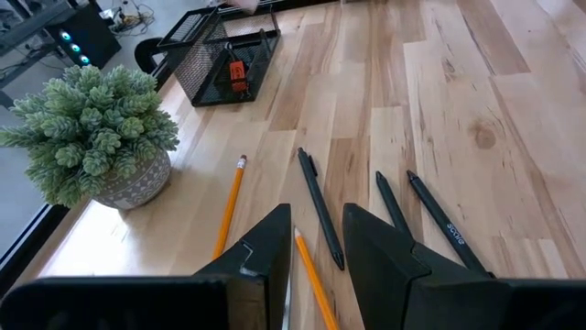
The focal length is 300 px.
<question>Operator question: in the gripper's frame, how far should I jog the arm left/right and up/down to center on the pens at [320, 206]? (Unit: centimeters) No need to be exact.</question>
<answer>Right 1 centimetre / down 7 centimetres</answer>
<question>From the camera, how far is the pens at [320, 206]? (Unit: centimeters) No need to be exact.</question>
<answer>About 28 centimetres</answer>
